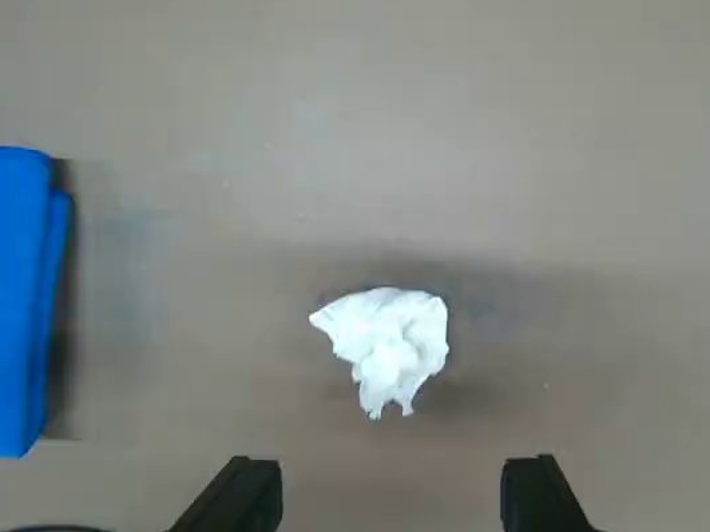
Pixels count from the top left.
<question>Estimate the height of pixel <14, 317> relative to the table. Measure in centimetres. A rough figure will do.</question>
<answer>3</answer>
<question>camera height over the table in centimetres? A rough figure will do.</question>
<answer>33</answer>
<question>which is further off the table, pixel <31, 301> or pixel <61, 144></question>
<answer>pixel <31, 301></answer>
